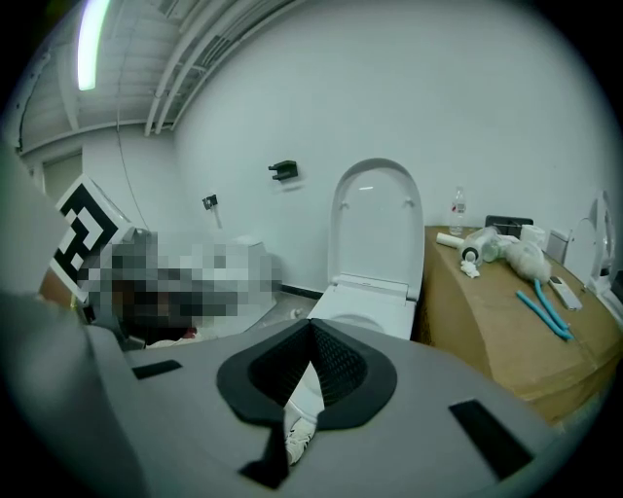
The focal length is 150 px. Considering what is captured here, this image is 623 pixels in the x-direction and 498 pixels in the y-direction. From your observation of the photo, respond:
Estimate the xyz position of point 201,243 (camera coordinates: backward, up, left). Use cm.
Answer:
(-153.7, 5.2, 132.2)

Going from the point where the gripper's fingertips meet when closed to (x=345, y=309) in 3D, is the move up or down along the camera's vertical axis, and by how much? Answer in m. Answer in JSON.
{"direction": "down", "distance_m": 0.182}

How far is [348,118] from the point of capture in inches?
24.87

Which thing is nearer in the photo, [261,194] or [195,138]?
[261,194]

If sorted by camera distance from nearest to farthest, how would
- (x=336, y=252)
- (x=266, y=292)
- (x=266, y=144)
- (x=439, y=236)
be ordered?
(x=439, y=236)
(x=336, y=252)
(x=266, y=144)
(x=266, y=292)

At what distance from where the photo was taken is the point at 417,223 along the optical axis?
446mm

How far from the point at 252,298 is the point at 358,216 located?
98.6cm

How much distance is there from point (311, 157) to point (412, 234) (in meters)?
0.720

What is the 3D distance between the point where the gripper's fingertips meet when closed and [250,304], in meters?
1.141

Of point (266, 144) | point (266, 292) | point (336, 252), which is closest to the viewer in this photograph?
point (336, 252)

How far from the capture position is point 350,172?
1.802 ft

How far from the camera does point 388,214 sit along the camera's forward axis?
1.686 ft

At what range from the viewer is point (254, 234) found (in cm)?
132.6

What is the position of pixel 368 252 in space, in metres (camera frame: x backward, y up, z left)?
(-0.587, -0.019, -0.241)

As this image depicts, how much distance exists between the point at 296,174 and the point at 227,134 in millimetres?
883

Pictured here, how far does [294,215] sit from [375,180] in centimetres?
63.8

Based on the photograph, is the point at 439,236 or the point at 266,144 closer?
the point at 439,236

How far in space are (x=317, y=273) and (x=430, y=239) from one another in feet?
2.634

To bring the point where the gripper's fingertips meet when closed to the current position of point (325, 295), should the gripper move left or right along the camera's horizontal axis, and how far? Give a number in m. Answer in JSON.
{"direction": "right", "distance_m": 0.072}

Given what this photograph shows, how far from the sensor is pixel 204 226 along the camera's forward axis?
1.775m

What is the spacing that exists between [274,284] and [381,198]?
125.8cm

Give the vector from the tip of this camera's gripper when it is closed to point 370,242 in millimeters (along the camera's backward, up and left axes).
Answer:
(-469, 75, -252)

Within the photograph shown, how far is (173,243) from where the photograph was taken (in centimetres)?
170.0

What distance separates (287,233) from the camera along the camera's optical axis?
1.129m

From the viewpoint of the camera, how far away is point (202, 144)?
1.235 meters

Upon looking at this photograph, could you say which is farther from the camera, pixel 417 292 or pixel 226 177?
pixel 226 177

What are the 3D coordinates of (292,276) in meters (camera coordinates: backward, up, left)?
(-1.285, -0.257, 0.160)
